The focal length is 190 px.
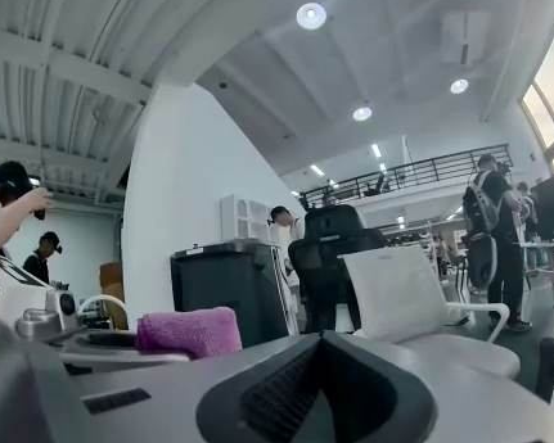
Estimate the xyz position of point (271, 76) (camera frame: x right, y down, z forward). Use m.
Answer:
(-0.270, -3.788, 4.569)

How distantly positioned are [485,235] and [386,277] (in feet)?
3.72

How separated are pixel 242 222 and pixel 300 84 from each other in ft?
14.52

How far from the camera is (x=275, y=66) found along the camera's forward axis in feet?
14.05

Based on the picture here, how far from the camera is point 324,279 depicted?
0.97m

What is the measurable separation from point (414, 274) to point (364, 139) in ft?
19.29

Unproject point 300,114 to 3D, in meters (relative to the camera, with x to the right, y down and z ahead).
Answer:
(0.619, -3.328, 5.696)

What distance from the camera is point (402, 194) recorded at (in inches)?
183.23

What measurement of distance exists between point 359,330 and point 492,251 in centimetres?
131.3

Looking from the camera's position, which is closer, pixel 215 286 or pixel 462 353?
pixel 462 353

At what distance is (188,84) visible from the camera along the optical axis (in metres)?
1.40

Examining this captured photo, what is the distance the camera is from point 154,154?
116.8 cm

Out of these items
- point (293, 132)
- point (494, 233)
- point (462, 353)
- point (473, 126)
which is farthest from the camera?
point (293, 132)

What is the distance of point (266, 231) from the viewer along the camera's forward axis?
293.6 centimetres

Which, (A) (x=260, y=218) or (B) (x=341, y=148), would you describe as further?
(B) (x=341, y=148)

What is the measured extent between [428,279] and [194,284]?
4.004ft

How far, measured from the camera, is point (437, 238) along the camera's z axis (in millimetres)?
4110

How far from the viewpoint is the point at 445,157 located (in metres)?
4.00

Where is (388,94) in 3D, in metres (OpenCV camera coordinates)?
(3.005, -3.758, 4.491)

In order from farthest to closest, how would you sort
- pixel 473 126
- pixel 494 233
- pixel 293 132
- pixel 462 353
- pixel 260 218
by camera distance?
pixel 293 132 → pixel 473 126 → pixel 260 218 → pixel 494 233 → pixel 462 353

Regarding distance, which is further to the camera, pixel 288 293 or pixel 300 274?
pixel 288 293

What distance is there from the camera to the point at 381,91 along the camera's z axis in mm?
4476

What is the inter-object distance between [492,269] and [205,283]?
6.419ft
